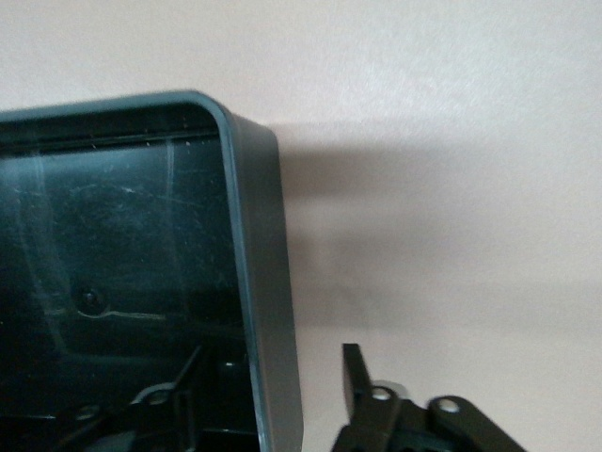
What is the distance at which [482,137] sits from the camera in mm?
197

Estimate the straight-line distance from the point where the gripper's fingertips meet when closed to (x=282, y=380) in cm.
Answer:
3.0

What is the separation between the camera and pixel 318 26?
0.20m

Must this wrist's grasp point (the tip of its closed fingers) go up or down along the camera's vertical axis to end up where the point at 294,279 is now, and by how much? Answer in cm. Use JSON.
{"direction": "up", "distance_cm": 2.6}

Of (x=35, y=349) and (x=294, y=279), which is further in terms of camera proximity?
(x=35, y=349)

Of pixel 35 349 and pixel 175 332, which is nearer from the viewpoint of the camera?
pixel 175 332

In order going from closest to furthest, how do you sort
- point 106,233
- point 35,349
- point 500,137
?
1. point 500,137
2. point 106,233
3. point 35,349

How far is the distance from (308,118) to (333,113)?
0.047 feet

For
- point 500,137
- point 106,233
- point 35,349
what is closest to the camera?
point 500,137

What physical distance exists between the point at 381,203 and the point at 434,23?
0.10m

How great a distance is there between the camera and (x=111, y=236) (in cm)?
25.2

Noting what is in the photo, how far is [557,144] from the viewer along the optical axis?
191 millimetres

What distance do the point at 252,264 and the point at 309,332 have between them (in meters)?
0.12

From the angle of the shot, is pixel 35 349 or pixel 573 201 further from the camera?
pixel 35 349

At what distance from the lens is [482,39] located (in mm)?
185

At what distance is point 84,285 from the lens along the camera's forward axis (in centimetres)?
26.5

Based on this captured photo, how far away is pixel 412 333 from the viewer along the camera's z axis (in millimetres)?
232

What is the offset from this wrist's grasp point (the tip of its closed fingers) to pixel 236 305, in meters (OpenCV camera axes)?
(-0.035, -0.007, 0.084)

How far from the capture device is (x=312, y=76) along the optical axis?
204 millimetres

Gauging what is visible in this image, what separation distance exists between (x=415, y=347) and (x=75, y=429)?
19.2cm

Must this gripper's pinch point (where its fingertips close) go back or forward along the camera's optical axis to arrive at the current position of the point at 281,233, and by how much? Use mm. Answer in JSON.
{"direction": "forward", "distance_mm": 47}

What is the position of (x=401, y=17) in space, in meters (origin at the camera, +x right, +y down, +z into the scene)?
(0.051, -0.110, 0.189)

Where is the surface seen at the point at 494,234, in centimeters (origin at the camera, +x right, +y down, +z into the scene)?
(11.0, 0.4, 20.8)

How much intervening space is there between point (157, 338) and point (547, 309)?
0.26 meters

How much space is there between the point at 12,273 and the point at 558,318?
375 mm

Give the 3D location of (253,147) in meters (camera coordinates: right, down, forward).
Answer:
(-0.020, -0.033, 0.149)

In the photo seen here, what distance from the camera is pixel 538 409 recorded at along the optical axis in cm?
22.9
